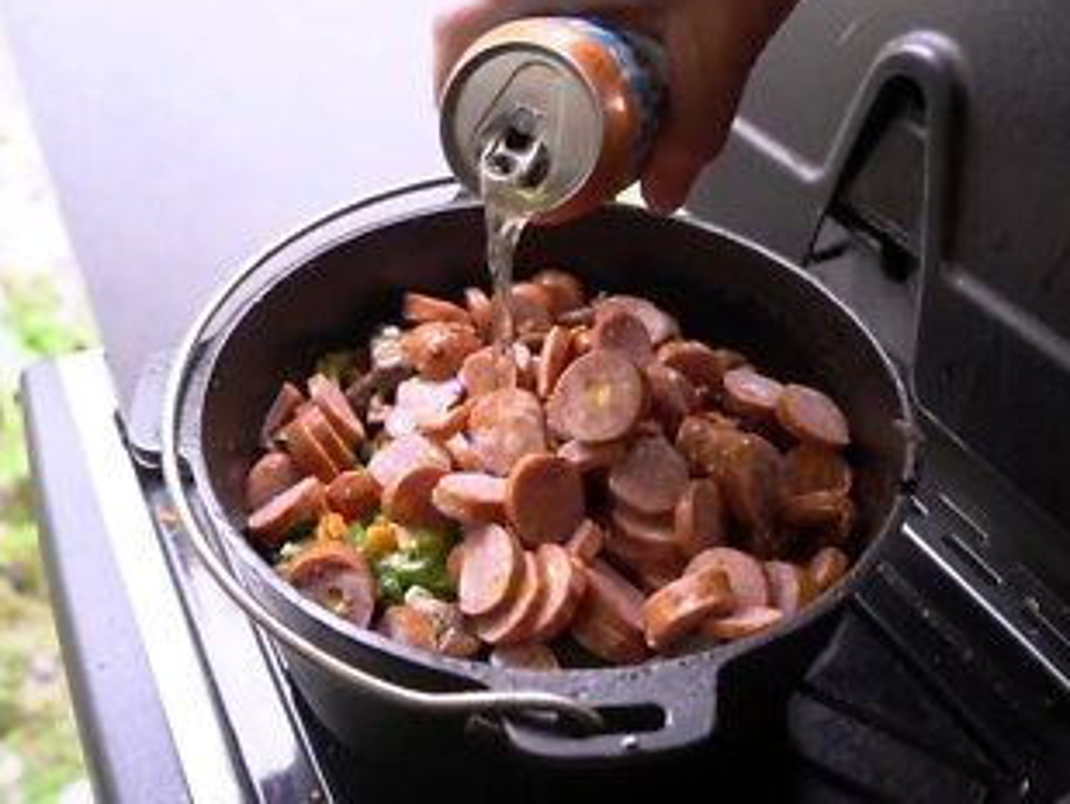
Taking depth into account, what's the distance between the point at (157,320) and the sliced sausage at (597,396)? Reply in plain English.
A string stretched from the point at (157,320) to the sliced sausage at (597,396) would measure 253 millimetres.
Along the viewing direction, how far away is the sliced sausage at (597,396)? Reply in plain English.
The sliced sausage at (597,396) lies at roughly 860 millimetres from the camera.
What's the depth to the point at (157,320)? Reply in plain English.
The camera sees the point at (157,320) at a depth of 1029 millimetres.
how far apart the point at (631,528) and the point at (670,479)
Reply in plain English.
Straight-line distance, the point at (631,528) to the point at (670,479): 23 millimetres.
